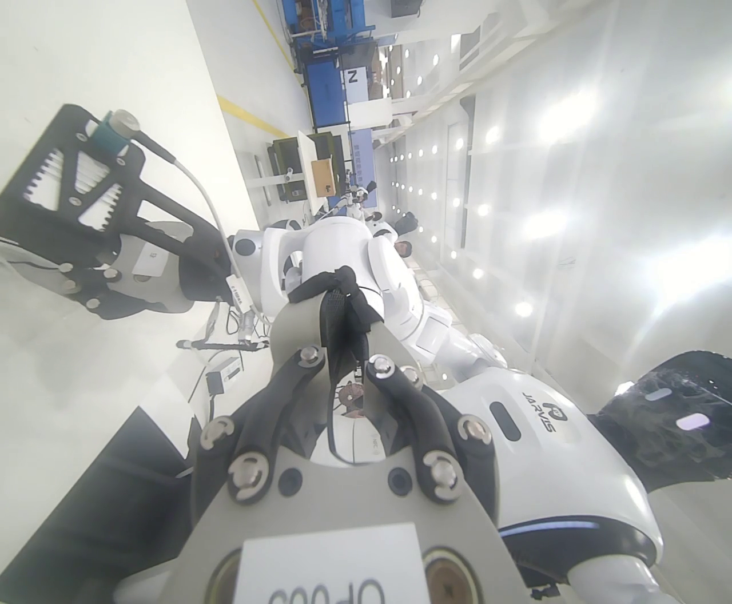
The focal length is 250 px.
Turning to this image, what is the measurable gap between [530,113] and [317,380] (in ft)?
18.811

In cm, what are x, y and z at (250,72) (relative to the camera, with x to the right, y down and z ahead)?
(-113.1, -253.5, 284.6)

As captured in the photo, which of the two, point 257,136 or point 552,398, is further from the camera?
point 257,136

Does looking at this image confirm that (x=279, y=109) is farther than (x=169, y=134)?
Yes

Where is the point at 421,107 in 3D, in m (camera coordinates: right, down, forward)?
(1.691, -4.717, 6.238)

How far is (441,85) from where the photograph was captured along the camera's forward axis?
5.673 meters

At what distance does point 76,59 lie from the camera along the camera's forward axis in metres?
0.276

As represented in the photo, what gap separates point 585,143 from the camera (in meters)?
3.407

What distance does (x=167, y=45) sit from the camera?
1.422 ft

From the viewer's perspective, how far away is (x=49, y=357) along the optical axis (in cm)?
21.8

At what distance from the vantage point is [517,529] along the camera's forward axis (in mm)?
344

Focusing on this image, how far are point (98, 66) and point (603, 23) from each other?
527.9 centimetres

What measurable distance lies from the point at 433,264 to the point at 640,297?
13.567 ft

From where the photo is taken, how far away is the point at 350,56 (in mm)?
5338

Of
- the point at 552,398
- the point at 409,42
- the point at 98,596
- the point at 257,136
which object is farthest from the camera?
the point at 409,42

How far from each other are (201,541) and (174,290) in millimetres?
187

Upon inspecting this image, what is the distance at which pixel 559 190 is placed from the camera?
3808 millimetres

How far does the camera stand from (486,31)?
4452mm

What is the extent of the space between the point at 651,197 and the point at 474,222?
2839mm

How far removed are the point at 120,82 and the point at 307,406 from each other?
489mm

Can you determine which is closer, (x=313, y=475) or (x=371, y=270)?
(x=313, y=475)

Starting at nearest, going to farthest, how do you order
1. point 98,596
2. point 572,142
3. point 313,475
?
point 313,475 → point 98,596 → point 572,142

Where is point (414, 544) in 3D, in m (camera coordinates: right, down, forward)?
(0.012, 0.047, 0.049)
